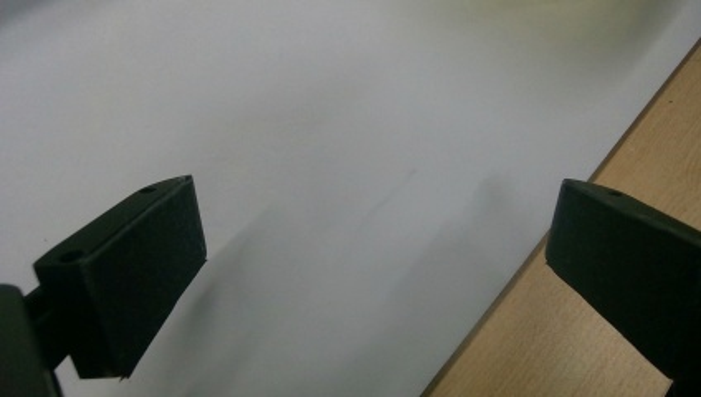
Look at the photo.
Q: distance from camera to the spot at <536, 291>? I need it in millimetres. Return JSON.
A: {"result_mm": 122}
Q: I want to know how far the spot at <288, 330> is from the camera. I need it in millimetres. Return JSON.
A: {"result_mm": 106}
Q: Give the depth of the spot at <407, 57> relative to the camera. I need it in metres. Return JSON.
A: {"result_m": 0.148}
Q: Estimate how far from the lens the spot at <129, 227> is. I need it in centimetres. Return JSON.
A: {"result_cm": 6.5}
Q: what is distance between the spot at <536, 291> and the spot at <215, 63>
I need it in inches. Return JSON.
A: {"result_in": 5.8}
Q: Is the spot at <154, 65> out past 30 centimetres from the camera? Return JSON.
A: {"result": false}
